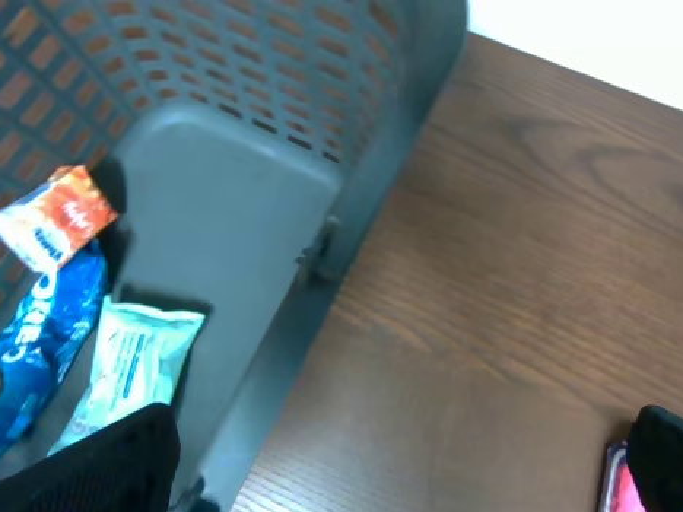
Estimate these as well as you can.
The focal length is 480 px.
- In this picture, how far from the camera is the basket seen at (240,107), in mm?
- 415mm
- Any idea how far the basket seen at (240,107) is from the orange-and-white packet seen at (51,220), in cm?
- 17.2cm
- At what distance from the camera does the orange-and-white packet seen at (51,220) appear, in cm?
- 35.1cm
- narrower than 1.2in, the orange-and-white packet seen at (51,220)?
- Nope
